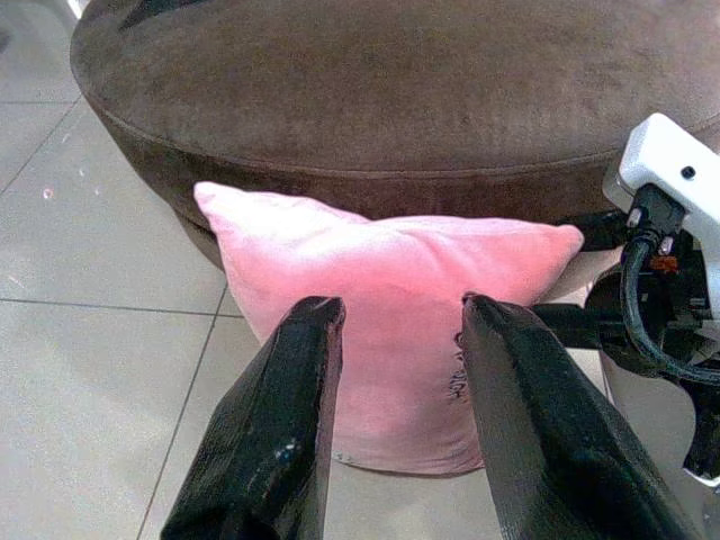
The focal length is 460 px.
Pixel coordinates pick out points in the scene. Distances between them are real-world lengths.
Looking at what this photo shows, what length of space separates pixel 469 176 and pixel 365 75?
0.384 ft

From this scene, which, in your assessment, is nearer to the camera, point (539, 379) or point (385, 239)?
point (539, 379)

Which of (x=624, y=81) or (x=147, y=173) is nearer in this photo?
(x=624, y=81)

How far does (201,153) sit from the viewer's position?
1.337 feet

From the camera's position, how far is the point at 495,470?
0.268 feet

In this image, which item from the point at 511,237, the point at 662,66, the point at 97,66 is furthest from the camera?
the point at 97,66

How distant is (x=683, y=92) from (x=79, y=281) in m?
0.86

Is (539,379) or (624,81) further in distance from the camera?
(624,81)

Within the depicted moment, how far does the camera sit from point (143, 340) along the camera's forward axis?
69.5cm

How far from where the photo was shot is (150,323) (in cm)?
71.1

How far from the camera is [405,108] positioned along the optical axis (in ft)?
1.18

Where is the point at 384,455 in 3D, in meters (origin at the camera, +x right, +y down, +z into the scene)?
(0.019, 0.190, 0.472)

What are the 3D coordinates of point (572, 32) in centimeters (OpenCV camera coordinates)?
(17.1, -19.9, 37.7)

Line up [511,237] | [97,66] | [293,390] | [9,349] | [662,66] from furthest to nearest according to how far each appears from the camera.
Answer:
1. [9,349]
2. [97,66]
3. [662,66]
4. [511,237]
5. [293,390]

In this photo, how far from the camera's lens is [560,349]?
7.4 centimetres

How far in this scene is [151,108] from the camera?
409mm

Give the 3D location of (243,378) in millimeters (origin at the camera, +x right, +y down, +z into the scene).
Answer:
(-19, 17, 71)

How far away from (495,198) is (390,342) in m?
0.16

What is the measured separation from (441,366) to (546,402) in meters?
0.27

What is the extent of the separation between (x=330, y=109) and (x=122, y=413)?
521mm

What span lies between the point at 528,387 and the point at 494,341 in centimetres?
1.5

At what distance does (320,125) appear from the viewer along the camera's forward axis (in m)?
0.37

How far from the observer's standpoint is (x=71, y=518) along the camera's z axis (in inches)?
21.90
